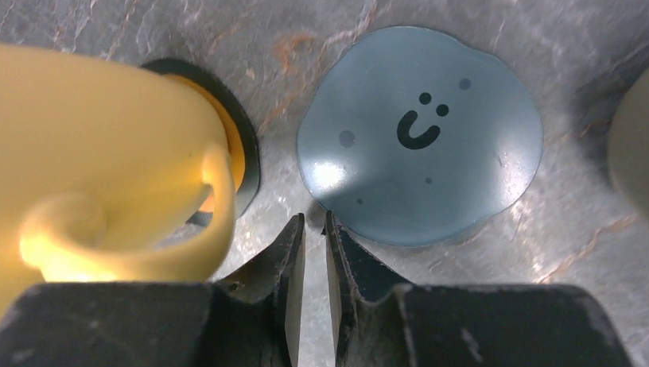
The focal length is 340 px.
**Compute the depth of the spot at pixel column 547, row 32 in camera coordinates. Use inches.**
4.3 inches

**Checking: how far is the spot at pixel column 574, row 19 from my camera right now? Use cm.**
10.5 centimeters

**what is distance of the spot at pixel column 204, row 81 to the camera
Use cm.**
15.8 centimeters

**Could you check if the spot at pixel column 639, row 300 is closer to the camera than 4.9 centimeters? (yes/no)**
No

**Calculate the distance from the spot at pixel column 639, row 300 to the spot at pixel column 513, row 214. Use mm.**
49 millimeters

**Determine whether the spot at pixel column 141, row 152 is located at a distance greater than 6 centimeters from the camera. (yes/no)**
Yes

